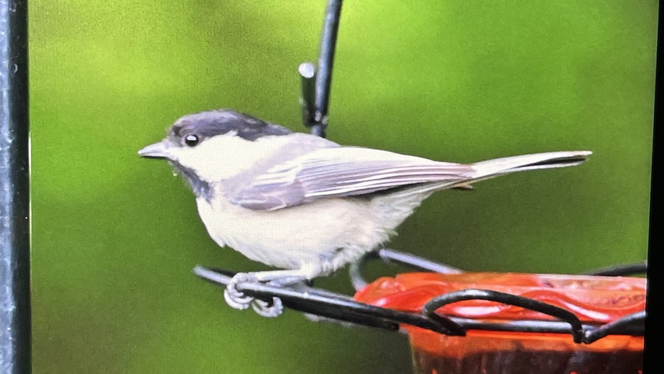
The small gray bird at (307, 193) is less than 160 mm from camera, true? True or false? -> false
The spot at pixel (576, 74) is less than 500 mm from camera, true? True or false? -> true
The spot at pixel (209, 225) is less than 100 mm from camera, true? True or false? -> false
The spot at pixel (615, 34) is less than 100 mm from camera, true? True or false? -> false
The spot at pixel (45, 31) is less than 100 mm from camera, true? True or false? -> false
